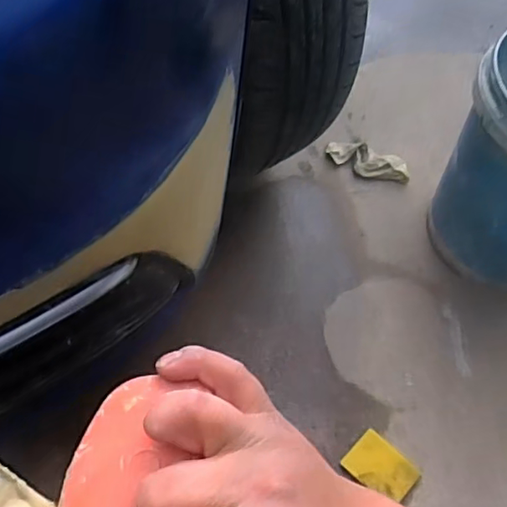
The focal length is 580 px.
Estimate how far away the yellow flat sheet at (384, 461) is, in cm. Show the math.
Edge pixels: (352, 445), (409, 492)
True span ≈ 11.1 cm
Span in pixels = sqrt((409 - 352)^2 + (492 - 445)^2) = 74 px
Distance from the camera = focal length * true span / span in pixels = 580 * 11.1 / 74 = 87.0 cm
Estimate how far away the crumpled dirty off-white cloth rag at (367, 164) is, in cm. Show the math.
Edge pixels: (326, 145), (408, 180)
True span ≈ 18.1 cm
Span in pixels = sqrt((408 - 326)^2 + (180 - 145)^2) = 89 px
Distance from the camera = focal length * true span / span in pixels = 580 * 18.1 / 89 = 118.0 cm
